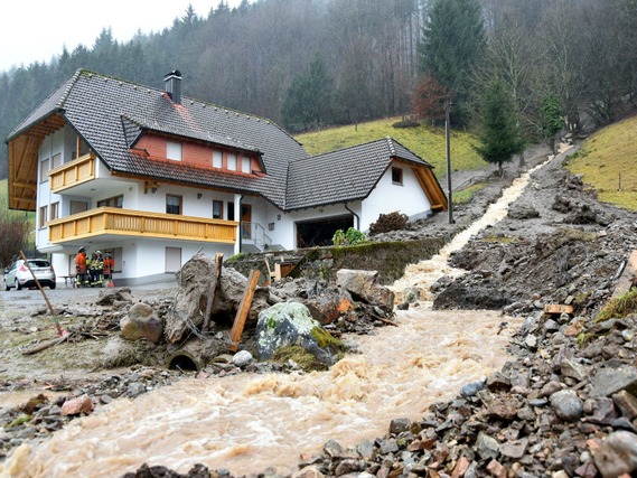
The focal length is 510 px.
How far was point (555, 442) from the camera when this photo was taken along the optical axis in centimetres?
417

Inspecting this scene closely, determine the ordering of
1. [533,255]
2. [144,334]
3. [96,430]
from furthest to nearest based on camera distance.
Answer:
[533,255] → [144,334] → [96,430]

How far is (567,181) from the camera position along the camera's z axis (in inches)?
1392

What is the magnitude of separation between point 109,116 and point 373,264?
17689 millimetres

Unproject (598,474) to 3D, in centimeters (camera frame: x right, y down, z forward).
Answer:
(203, 170, 368)

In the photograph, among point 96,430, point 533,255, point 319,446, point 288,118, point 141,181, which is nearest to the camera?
point 319,446

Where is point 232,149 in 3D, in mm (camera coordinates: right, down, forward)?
(-5264, -5466, 30777)

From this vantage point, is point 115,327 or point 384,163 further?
point 384,163

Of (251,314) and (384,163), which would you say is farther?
(384,163)

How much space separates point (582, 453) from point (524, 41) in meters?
64.5

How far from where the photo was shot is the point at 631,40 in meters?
54.6

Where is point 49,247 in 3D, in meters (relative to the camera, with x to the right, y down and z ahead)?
(-15.99, 0.53, 29.90)

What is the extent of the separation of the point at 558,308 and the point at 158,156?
76.7 feet

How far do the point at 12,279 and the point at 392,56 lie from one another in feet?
214

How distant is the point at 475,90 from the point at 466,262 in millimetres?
46720

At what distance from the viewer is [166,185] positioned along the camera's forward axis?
27.7 m

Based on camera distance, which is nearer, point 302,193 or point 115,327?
point 115,327

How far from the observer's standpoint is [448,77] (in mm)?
62728

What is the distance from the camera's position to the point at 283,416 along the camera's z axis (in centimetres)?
648

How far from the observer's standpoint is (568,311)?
8770mm

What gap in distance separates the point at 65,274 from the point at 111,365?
23.4m

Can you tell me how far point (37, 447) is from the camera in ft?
19.0

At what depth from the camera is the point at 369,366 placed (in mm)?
8853
